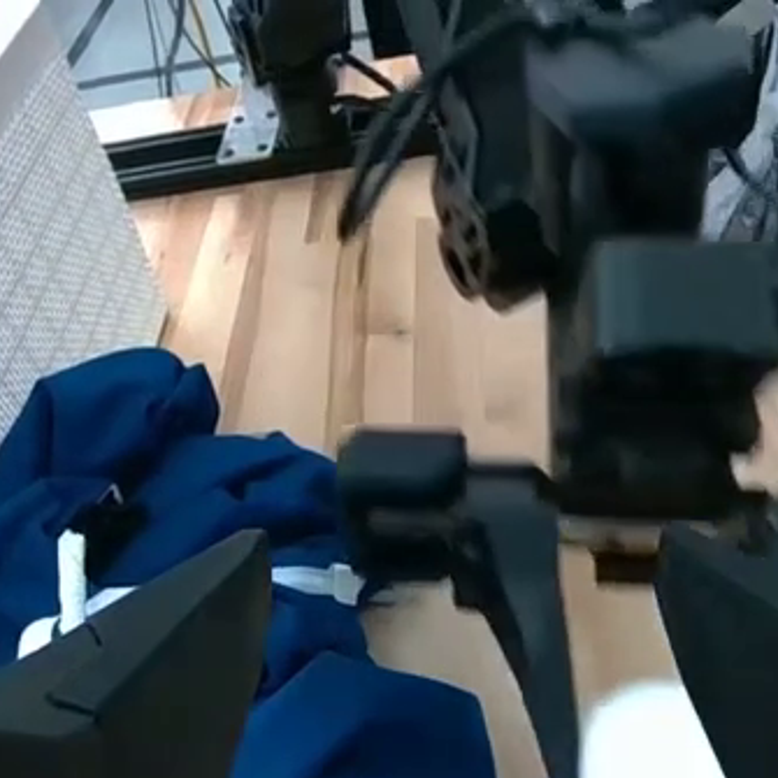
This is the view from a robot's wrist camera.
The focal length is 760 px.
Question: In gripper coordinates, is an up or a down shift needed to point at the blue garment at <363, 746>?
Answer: Move down.

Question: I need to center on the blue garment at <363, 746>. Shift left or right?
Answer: Easy: left.

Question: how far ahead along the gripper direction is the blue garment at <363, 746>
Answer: Estimated 7.9cm.

